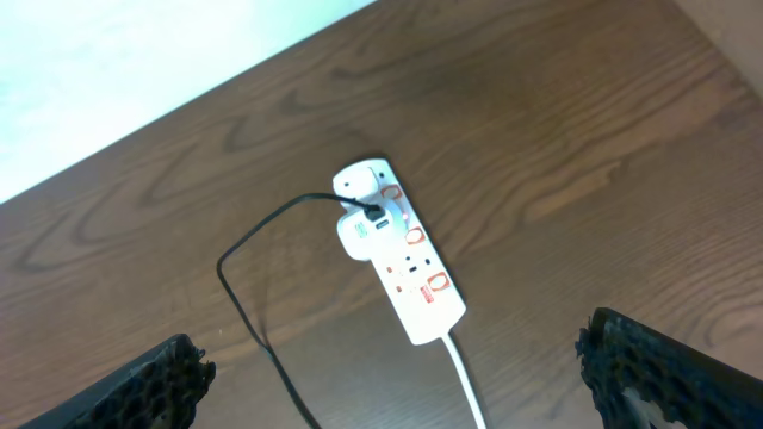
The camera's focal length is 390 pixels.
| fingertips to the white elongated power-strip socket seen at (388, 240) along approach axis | 269 mm. |
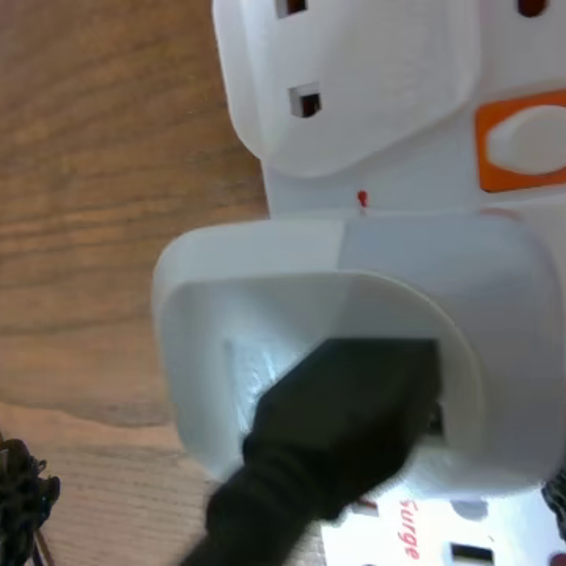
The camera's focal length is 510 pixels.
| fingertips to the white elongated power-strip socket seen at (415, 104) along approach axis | 22 mm. |
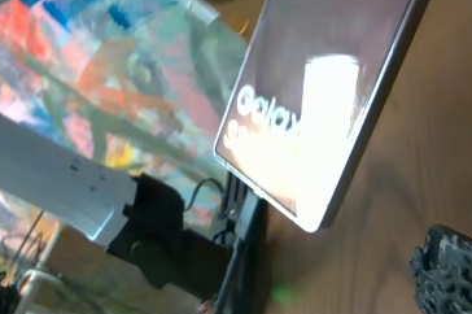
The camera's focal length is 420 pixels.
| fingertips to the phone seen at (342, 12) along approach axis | 88 mm. |
